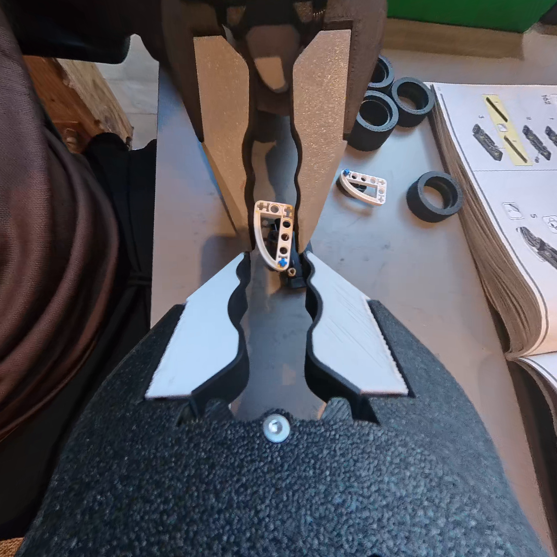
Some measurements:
Checking: how far is the point at (286, 112) from my camera right now (mm)? 164
Measure how far the point at (406, 374) and the point at (286, 112) are from each other. Use mm. 176
Can you tell how far the point at (101, 155) is from the camera (mm)? 282
Please determine how far apart the point at (213, 39) and the point at (528, 70) are. Use mm. 369
From the camera, how far is the point at (528, 70) (mm)? 261
